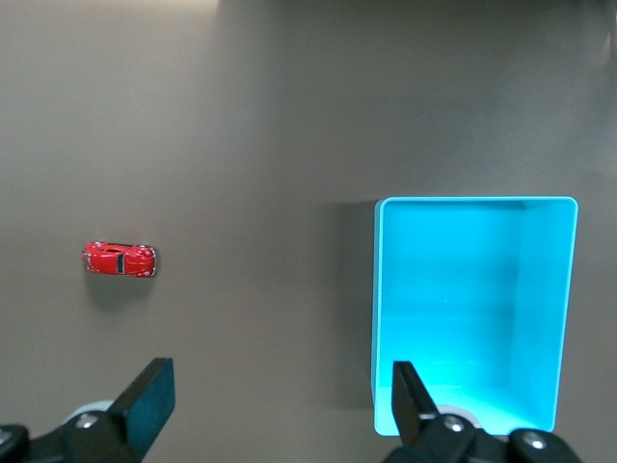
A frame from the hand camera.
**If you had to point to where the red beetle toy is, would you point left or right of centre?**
Left

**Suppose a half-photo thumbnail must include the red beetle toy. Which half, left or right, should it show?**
Left

